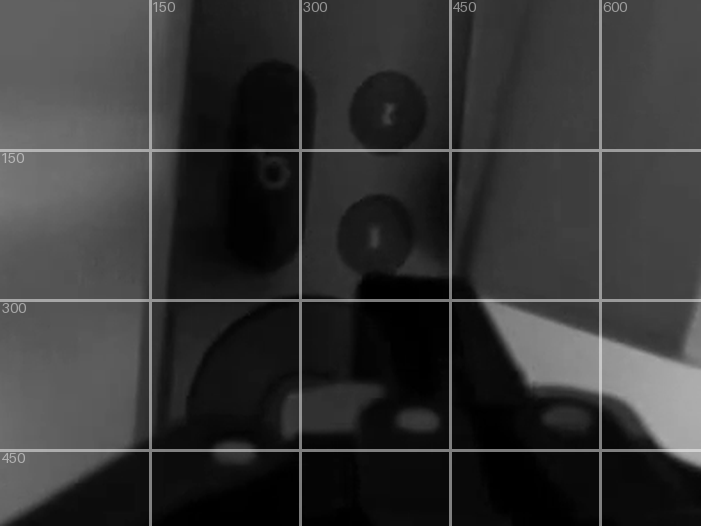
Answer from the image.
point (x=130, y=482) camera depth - 11.5 centimeters
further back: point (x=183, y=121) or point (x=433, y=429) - point (x=183, y=121)
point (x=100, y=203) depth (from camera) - 20.1 centimeters
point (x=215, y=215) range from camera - 20.0 centimeters
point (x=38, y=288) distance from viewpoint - 19.9 centimeters
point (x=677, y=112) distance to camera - 18.1 centimeters
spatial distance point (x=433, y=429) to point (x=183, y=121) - 8.5 centimeters
